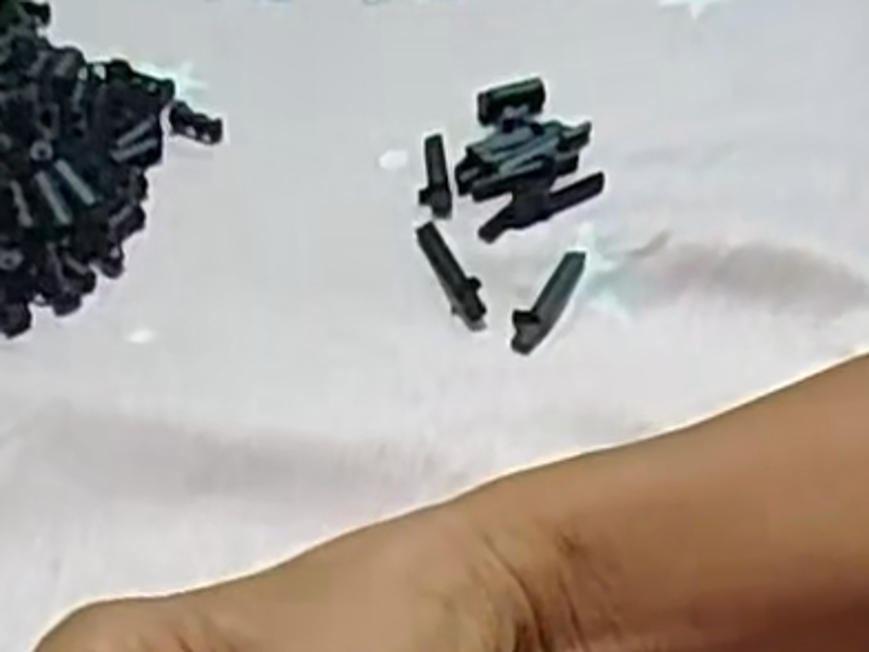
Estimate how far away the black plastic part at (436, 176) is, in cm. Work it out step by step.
Opposite edges: (436, 133), (436, 217)
Actual size ~ 2.6 cm
Size in the image = 217 - 133 = 84 px
Focal length ~ 1490 px
Distance = focal length * actual size / size in the image = 1490 * 2.6 / 84 = 46.1 cm
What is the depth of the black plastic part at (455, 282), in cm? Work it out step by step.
Opposite edges: (425, 221), (481, 329)
Actual size ~ 3.5 cm
Size in the image = sqrt((481 - 425)**2 + (329 - 221)**2) = 122 px
Distance = focal length * actual size / size in the image = 1490 * 3.5 / 122 = 42.7 cm
